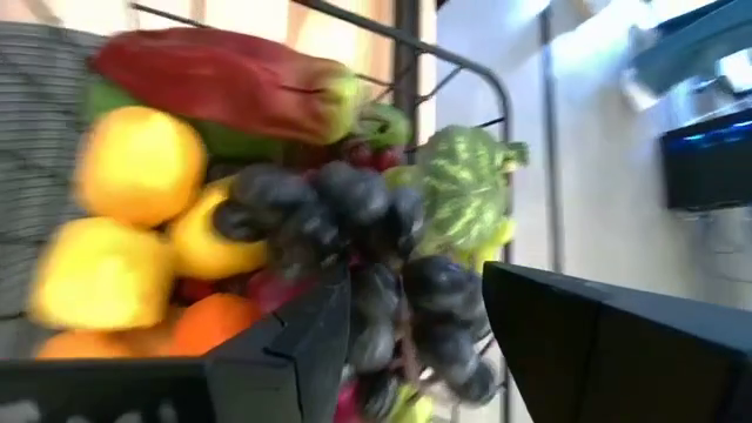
The side of the gripper that the pepper at (220, 76) is on is the left.
Moving straight along its axis, the tool tip reaches the level of the pepper at (220, 76) after 75 mm.
In image space, the end effector points at the pepper at (220, 76) after moving up.
